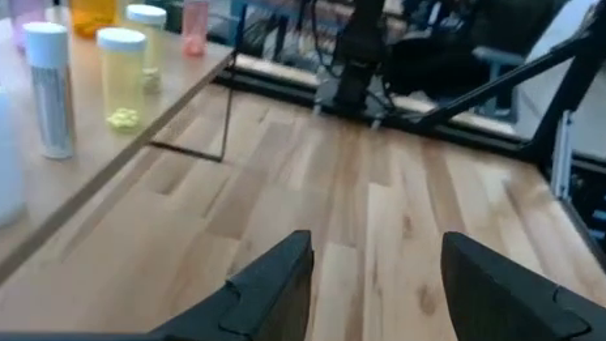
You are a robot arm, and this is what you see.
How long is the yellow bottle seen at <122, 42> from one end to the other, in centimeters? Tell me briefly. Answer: The span of the yellow bottle seen at <122, 42> along its longest direction is 6.4 cm.
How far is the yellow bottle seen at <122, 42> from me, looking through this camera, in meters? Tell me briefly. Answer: The estimated depth of the yellow bottle seen at <122, 42> from the camera is 0.257 m.
